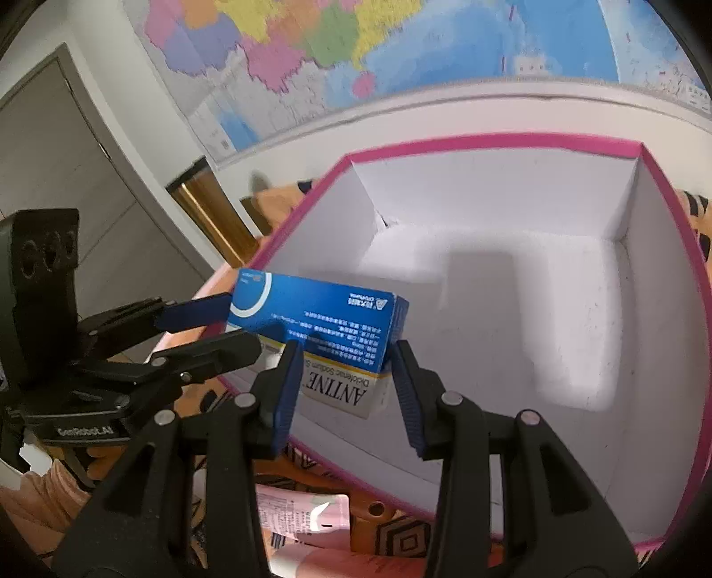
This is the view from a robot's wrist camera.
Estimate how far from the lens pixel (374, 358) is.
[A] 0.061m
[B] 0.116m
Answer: B
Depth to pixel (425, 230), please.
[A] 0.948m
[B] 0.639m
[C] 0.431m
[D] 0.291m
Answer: D
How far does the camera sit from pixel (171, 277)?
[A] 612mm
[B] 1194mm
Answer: B
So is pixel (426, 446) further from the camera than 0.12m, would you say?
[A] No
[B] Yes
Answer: A
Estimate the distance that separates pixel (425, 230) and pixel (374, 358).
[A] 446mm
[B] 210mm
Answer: B
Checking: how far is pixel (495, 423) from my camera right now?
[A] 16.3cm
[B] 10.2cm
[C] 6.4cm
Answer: C
